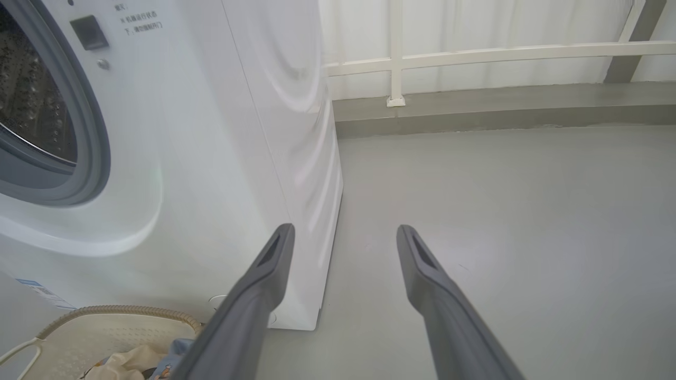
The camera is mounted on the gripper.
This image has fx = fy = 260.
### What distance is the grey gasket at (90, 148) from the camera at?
It's 25.8 centimeters away.

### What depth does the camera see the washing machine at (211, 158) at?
Approximately 22.7 centimeters.

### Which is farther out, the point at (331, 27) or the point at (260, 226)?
The point at (331, 27) is more distant.

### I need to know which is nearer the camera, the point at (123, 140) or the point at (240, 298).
The closer one is the point at (240, 298).

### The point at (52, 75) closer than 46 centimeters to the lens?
yes

